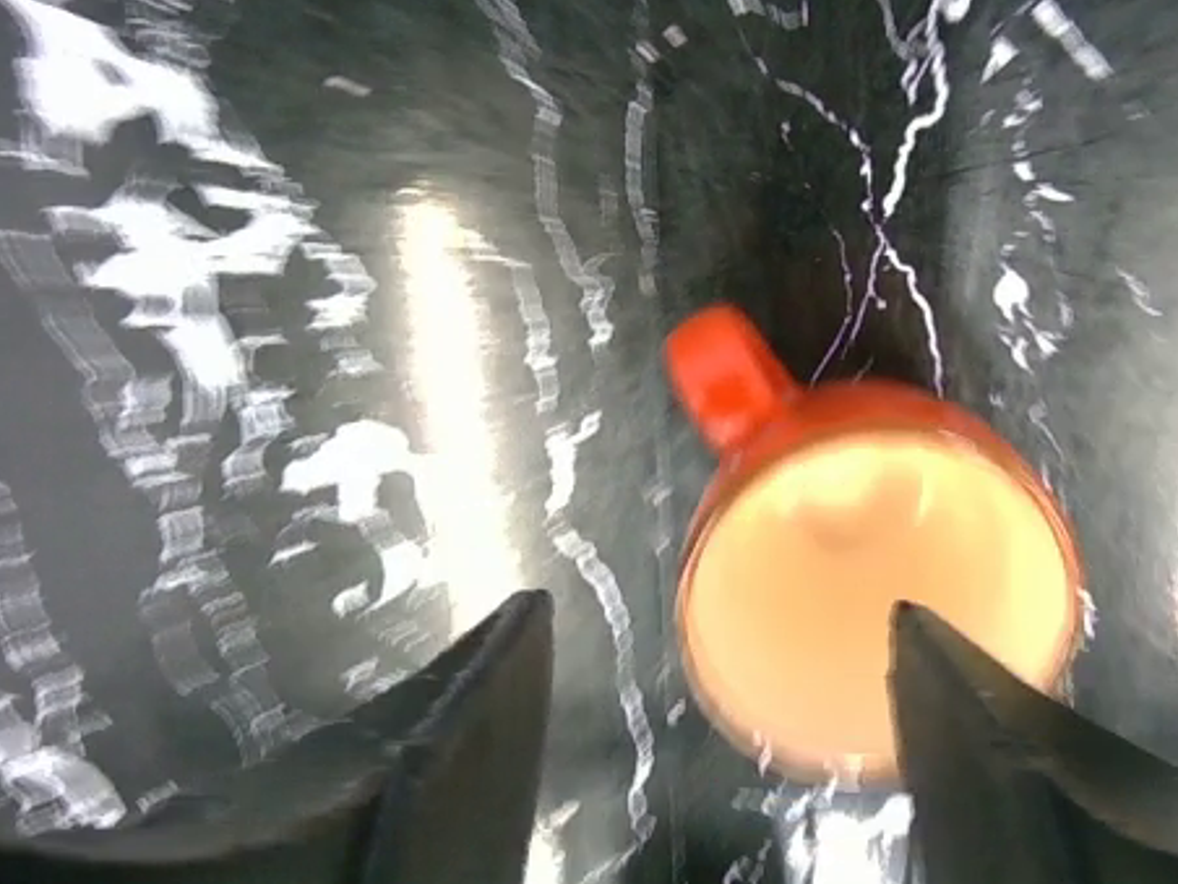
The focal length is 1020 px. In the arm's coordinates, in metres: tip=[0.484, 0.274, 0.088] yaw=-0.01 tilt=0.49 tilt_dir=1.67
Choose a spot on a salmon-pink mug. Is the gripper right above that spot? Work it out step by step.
Salmon-pink mug: pixel (809, 522)
Going straight down, the gripper lands at: (722, 590)
Offset right in the image ≈ 0.014 m
Offset up in the image ≈ 0.010 m
Image right, in the arm's axes = (cos(yaw), sin(yaw)) = (cos(-0.01), sin(-0.01)) = (1.000, -0.010)
Image up, in the arm's axes = (-sin(yaw), cos(yaw)) = (0.010, 1.000)
Move = offset right × image right + offset up × image up = 0.014 × (1.000, -0.010) + 0.010 × (0.010, 1.000) = (0.014, 0.010) m
New position = tip + move = (0.484, 0.274) + (0.014, 0.010) = (0.498, 0.284) m
Distance to move = √(0.014² + 0.010²) = 0.017 m
Lined up (within 0.02 m)? 0.017 < 0.02, so yes
